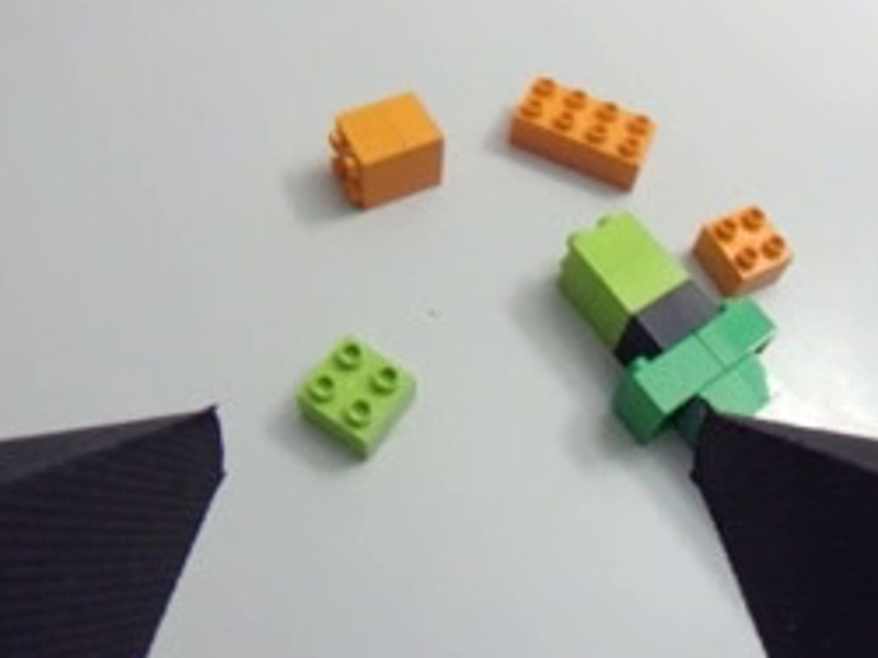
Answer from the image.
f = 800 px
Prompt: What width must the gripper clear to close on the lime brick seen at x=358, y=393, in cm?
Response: 3.3

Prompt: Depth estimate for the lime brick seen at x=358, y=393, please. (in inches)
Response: 10.8

